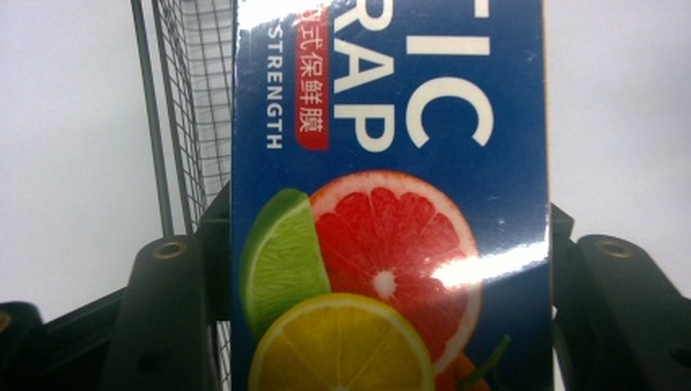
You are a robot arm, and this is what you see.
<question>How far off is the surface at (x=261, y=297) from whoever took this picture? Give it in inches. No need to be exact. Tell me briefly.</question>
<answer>The estimated depth of the surface at (x=261, y=297) from the camera is 3in.</answer>
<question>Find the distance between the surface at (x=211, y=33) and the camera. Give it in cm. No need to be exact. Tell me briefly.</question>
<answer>Relative to the camera, the surface at (x=211, y=33) sits at a depth of 27cm.</answer>
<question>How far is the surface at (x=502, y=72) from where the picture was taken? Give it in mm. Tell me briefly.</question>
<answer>From where the picture was taken, the surface at (x=502, y=72) is about 71mm away.</answer>
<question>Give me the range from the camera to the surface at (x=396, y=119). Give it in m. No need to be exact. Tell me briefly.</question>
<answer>The distance between the lens and the surface at (x=396, y=119) is 0.07m.</answer>
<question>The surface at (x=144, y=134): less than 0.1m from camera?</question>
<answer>no</answer>
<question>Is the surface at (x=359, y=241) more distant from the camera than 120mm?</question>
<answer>no</answer>
